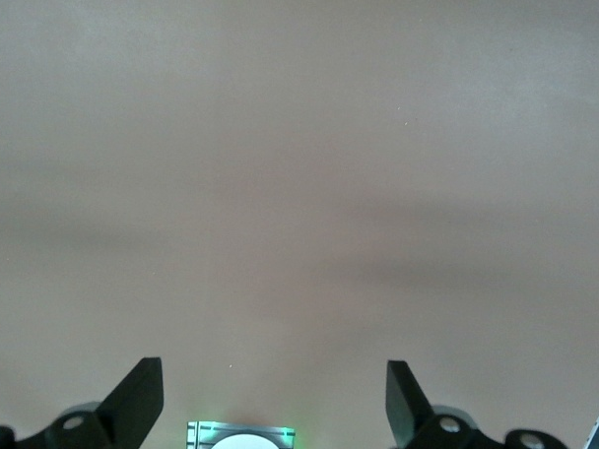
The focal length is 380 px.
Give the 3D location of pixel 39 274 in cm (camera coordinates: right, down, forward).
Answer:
(-40.4, 7.7, 59.0)

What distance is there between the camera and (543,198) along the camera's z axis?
0.577 m

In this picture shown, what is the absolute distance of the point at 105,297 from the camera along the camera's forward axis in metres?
0.605

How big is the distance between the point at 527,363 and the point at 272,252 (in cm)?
50.2

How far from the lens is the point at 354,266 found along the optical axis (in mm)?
601

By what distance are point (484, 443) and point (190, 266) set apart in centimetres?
53.7

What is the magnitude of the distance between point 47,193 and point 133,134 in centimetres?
15.8

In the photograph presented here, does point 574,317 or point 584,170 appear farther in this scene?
point 574,317

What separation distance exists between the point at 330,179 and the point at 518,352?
0.461 m

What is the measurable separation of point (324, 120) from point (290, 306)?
0.972 ft

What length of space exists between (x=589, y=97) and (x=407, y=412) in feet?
2.003

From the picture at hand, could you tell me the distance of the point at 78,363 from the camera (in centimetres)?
64.2

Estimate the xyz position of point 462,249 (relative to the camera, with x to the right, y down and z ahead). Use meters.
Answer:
(0.258, 0.040, 0.598)

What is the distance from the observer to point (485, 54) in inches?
20.16

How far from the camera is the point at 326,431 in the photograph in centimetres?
70.3

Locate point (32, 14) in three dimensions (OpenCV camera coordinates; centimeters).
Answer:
(-33.7, -26.5, 48.3)

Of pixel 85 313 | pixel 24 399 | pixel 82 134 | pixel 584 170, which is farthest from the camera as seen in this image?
pixel 24 399

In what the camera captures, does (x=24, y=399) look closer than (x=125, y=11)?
No

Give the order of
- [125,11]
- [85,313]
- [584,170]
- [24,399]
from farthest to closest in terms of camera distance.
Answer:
[24,399] → [85,313] → [584,170] → [125,11]

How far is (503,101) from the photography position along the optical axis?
532 millimetres

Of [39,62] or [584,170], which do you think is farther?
[584,170]

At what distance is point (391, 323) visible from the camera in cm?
63.5

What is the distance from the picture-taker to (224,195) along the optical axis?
0.560 meters
